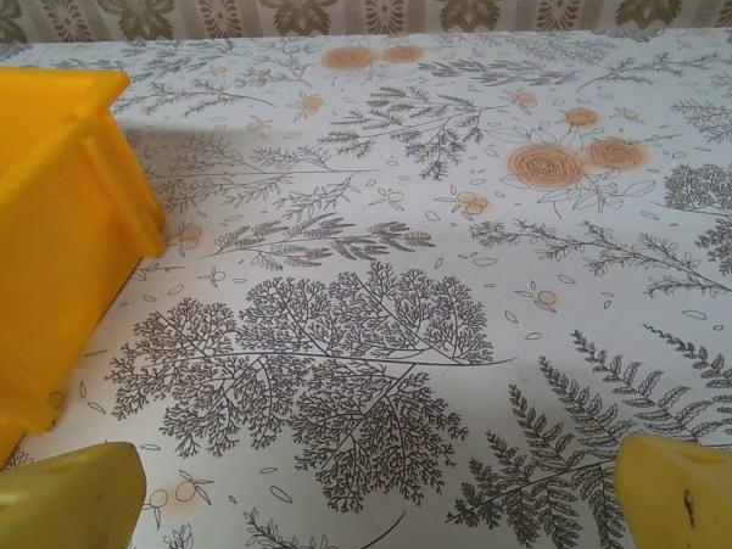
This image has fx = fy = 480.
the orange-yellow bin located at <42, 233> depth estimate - 0.16 m
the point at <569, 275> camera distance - 0.21 m
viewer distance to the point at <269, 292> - 0.22 m
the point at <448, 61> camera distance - 0.34 m
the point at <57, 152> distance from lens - 0.16 m
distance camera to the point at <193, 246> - 0.24 m
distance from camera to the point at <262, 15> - 0.41 m
